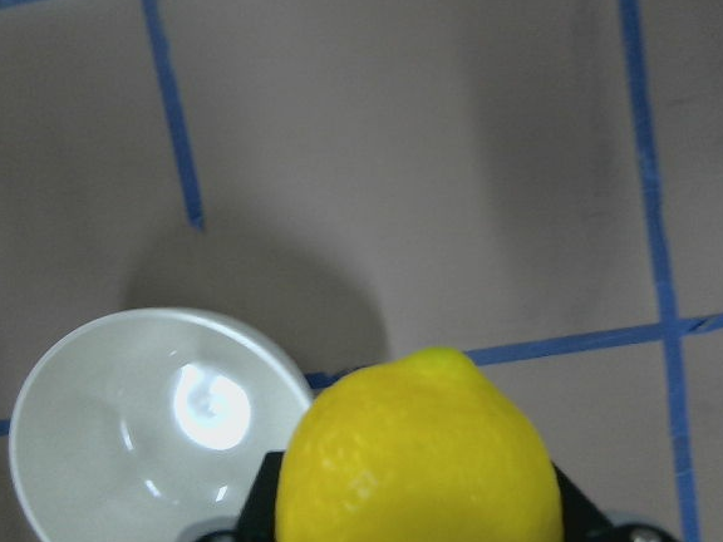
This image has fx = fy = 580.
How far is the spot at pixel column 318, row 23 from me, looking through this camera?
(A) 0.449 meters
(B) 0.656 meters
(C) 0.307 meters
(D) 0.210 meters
C
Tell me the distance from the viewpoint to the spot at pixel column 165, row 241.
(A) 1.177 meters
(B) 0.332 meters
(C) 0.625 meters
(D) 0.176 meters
B
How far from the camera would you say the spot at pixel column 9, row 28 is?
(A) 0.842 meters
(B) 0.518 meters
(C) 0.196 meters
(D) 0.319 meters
D
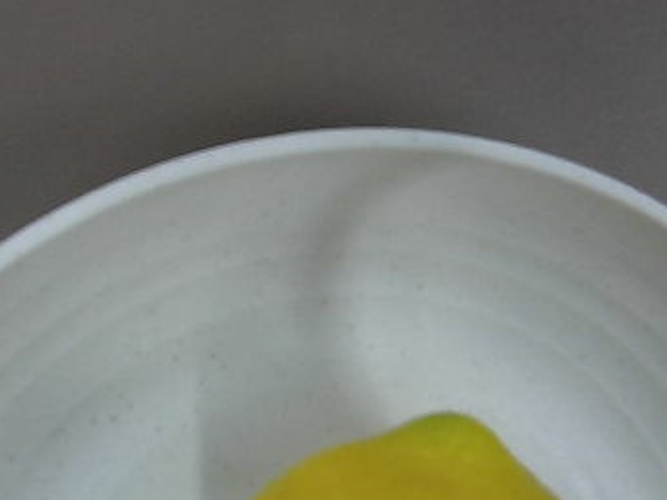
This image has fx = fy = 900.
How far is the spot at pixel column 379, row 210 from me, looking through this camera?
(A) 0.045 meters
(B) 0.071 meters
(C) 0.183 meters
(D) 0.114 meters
C
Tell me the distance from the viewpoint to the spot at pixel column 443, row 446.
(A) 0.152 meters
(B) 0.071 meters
A
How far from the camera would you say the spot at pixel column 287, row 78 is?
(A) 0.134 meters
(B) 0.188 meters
B
